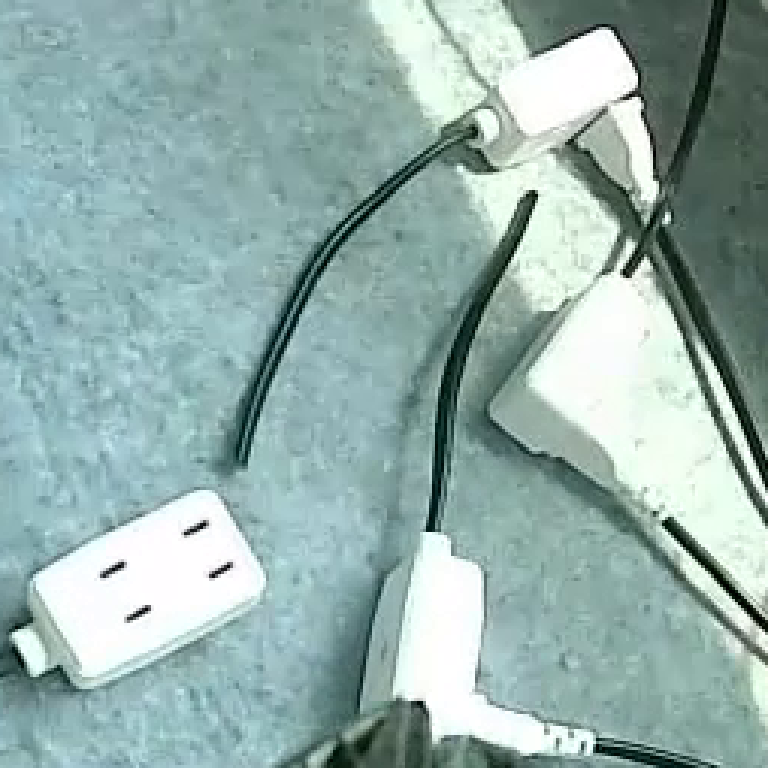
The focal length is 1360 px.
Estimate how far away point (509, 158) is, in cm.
36.4
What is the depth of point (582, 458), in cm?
34.9
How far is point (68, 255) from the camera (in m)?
0.316
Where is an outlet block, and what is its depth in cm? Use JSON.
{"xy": [146, 582], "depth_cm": 29.1}
